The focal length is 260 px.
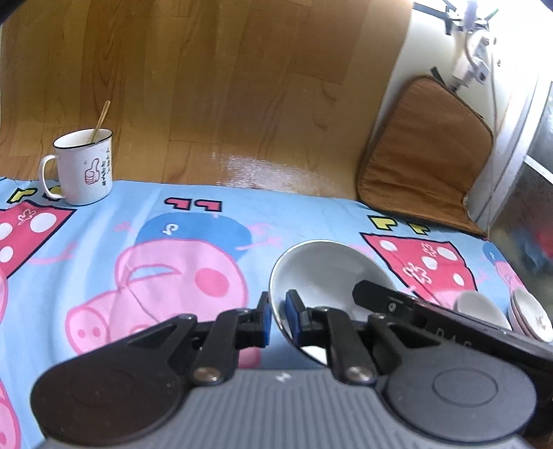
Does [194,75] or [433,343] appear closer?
[433,343]

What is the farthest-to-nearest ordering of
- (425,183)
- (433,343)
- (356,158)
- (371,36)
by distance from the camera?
(425,183) > (356,158) > (371,36) > (433,343)

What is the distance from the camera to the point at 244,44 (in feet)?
0.996

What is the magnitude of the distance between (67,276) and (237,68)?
1.175 ft

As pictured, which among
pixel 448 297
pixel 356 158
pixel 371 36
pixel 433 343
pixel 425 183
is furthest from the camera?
pixel 425 183

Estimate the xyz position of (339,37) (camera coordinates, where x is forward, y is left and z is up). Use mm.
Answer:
(313, -91, 321)

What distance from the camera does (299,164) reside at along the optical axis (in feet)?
1.484

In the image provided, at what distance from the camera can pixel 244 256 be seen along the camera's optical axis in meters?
0.267

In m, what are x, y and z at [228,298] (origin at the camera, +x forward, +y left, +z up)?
(0.218, 0.048, -0.053)

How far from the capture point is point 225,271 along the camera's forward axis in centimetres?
24.3

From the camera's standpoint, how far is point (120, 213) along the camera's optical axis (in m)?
0.273

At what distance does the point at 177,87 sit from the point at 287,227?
0.278 m

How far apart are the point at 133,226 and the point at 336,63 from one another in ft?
1.264

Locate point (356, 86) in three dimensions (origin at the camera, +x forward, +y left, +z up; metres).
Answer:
(0.377, -0.128, 0.263)

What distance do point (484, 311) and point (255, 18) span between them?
1.611 ft

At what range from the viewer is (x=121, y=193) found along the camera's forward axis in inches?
12.17

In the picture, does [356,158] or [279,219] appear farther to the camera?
[356,158]

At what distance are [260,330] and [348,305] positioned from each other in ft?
0.317

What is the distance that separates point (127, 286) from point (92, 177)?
172 mm

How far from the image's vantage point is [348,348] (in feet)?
0.232

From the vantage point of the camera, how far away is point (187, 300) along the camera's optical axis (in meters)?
0.204

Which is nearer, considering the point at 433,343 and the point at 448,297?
the point at 433,343

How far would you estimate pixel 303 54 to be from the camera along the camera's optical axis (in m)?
0.329
